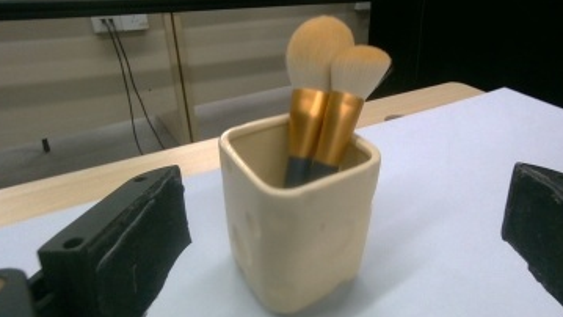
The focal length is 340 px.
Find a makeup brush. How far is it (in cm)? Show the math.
Location: (363, 65)
Endpoints: (314, 156), (371, 46)
Size in the image = √((371 − 314)² + (156 − 46)²) = 124 px
True size ≈ 7.7 cm
Depth = focal length × true size ÷ size in the image = 340 × 7.7 ÷ 124 = 21.1 cm
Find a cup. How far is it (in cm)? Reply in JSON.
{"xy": [297, 228], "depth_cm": 18.3}
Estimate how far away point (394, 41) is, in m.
1.42
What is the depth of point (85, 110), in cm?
122.7
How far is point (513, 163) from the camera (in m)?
0.41
